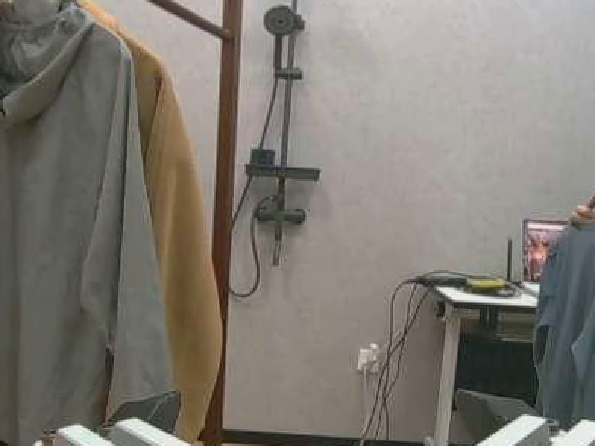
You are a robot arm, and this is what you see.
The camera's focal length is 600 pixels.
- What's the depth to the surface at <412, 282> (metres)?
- About 2.31 m.
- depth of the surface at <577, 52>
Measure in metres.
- About 2.29 m.
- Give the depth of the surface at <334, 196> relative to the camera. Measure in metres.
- About 2.32 m.
